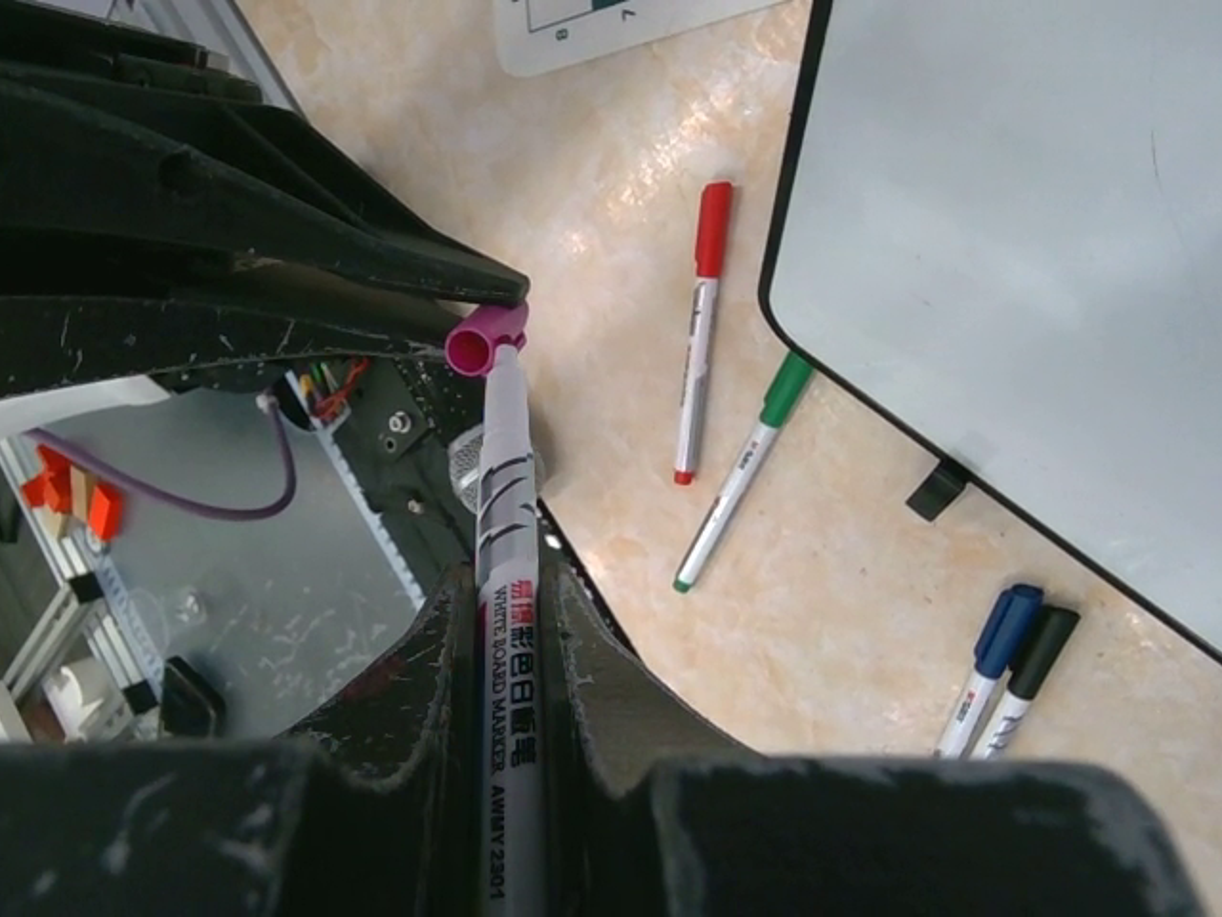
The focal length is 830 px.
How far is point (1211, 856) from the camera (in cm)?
31.5
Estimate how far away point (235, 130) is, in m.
0.182
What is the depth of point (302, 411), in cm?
56.5
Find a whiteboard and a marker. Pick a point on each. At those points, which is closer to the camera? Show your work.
Whiteboard: at (1058, 266), depth: about 21.4 cm
Marker: at (715, 195), depth: about 36.3 cm
Compare the depths: 21.4 < 36.3
Closer to the camera: whiteboard
